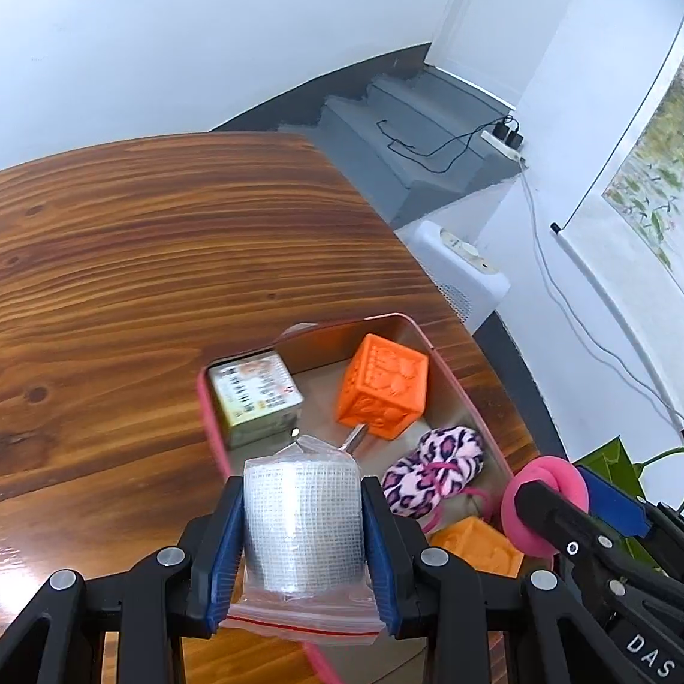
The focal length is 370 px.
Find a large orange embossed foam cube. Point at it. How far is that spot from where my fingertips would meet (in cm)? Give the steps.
Where the fingertips would meet: pixel (302, 488), depth ~ 13.1 cm
Large orange embossed foam cube: pixel (382, 395), depth ~ 24.8 cm
Ahead = object depth - fingertip depth = 24.8 - 13.1 = 11.7 cm
Right of the fingertips ~ 5.4 cm
Down from the fingertips ~ -3.2 cm
Total distance = sqrt(ahead**2 + right**2 + down**2) = sqrt(11.7**2 + 5.4**2 + (-3.2)**2) = 13.3 cm
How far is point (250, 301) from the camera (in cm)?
34.1
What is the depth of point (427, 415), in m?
0.307
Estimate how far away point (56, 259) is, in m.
0.319
